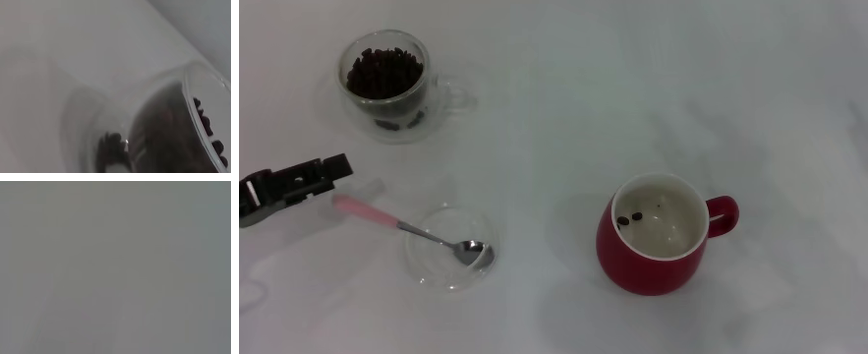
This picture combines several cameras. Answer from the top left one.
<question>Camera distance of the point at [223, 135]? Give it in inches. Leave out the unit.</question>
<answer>12</answer>
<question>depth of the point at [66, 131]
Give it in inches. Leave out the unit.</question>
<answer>11</answer>
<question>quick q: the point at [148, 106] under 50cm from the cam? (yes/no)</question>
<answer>Yes.</answer>
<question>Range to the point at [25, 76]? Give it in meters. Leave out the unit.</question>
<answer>0.27</answer>
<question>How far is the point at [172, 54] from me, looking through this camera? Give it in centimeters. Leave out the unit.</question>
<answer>49</answer>
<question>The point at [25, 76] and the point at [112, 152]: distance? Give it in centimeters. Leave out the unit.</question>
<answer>7</answer>
